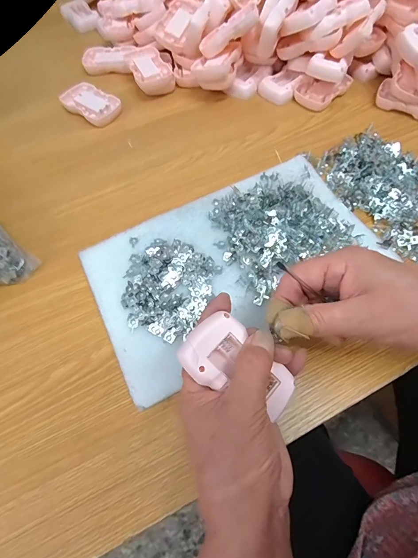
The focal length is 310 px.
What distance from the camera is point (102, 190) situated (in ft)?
1.349

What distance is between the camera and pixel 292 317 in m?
0.222

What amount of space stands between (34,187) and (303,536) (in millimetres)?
519

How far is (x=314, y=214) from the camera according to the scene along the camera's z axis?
36.1 centimetres

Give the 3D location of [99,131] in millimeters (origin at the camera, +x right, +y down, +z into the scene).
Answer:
(-160, -216, 461)

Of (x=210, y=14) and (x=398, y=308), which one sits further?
(x=210, y=14)

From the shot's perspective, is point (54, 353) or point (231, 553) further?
point (54, 353)

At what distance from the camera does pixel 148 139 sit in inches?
17.72

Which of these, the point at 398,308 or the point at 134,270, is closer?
the point at 398,308

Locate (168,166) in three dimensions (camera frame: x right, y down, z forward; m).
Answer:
(-0.056, -0.154, 0.431)

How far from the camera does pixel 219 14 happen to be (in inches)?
18.31

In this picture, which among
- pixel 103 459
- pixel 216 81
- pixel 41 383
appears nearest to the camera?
pixel 103 459

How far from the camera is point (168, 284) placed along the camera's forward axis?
1.078ft

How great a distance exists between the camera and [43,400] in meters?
0.294

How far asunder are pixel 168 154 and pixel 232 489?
39.8cm

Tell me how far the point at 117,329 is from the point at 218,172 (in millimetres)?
244

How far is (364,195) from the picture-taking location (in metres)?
0.387

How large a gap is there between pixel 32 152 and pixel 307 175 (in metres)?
0.375

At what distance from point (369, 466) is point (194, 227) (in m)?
0.562

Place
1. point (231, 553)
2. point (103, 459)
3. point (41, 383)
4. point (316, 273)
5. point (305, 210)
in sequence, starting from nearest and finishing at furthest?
point (231, 553) → point (316, 273) → point (103, 459) → point (41, 383) → point (305, 210)

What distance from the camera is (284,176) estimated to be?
15.82 inches

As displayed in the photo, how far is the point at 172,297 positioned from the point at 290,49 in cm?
41.3

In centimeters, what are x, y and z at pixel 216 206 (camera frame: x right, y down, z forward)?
(0.9, -8.7, 37.9)
